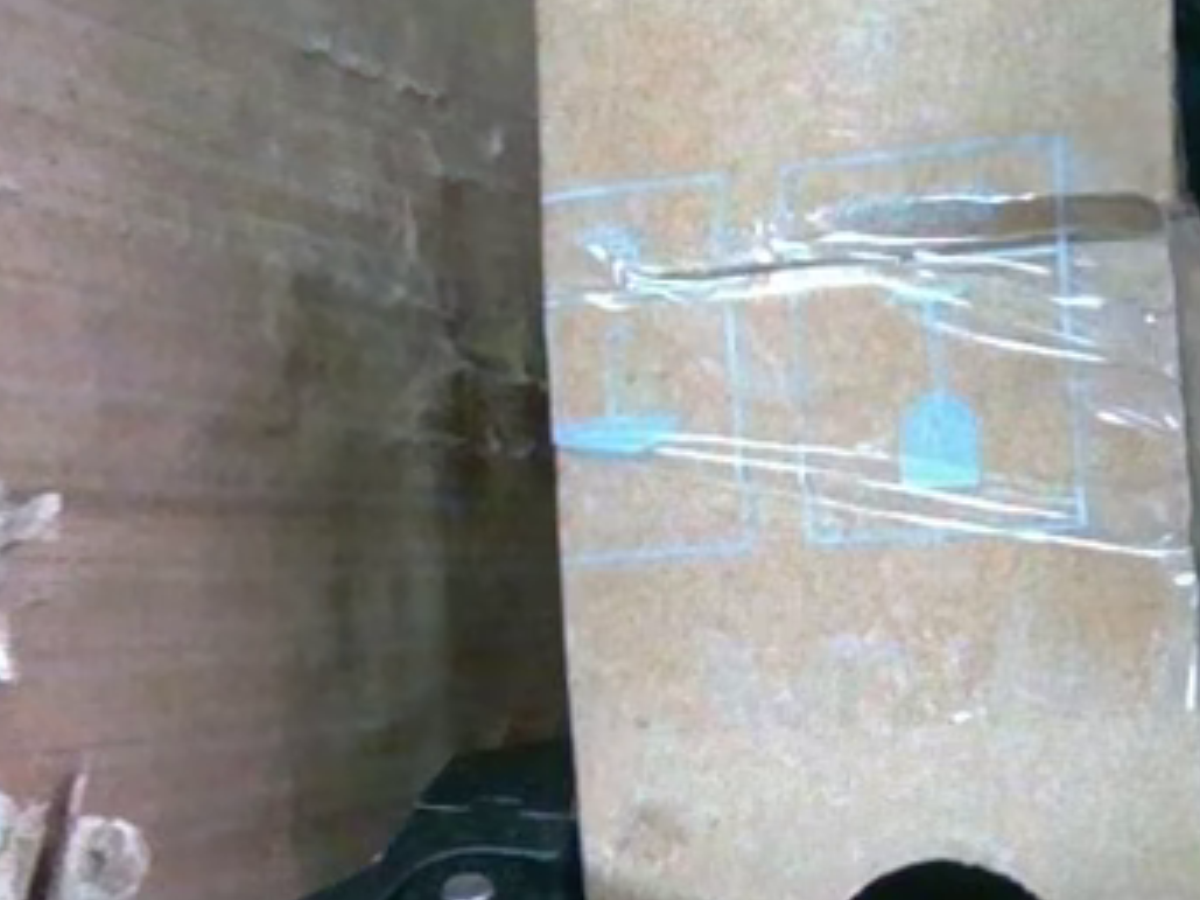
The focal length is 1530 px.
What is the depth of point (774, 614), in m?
0.128
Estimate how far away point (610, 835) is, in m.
0.131
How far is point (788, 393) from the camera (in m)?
0.127
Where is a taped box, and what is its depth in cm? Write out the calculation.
Location: (869, 411)
Endpoints: (569, 621), (1198, 588)
Span in pixels = √((1198 − 569)² + (621 − 588)²) = 630 px
Physical span ≈ 5.2 cm
Depth = focal length × physical span ÷ span in pixels = 1530 × 5.2 ÷ 630 = 12.6 cm
